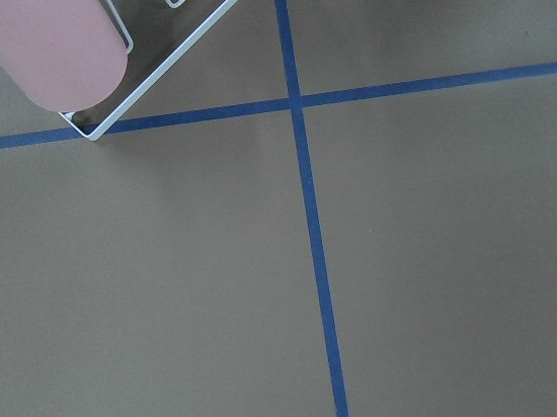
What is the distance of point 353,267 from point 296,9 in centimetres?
22.4

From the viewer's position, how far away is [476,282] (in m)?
0.394

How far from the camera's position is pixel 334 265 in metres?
0.390

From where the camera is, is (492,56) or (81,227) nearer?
(81,227)

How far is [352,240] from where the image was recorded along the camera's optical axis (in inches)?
15.44

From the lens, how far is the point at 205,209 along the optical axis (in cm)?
38.9

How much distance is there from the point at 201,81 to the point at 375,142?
0.155m

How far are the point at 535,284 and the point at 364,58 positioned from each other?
237mm

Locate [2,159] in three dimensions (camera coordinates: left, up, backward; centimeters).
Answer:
(22.9, 4.1, -38.4)

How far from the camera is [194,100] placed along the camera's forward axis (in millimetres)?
394

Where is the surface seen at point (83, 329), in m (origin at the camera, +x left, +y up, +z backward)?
(0.158, -0.098, -0.377)

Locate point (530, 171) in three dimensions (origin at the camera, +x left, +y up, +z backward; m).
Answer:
(-0.211, 0.031, -0.402)

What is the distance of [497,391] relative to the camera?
0.388 meters

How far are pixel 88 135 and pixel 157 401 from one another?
225 millimetres

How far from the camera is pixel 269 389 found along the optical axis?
0.381 meters

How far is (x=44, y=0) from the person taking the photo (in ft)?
0.832

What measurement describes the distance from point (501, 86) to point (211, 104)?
0.247 m

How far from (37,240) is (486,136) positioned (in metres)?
0.383

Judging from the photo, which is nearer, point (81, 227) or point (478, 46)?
point (81, 227)

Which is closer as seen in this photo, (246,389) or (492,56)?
(246,389)

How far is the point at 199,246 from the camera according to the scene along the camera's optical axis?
15.20 inches
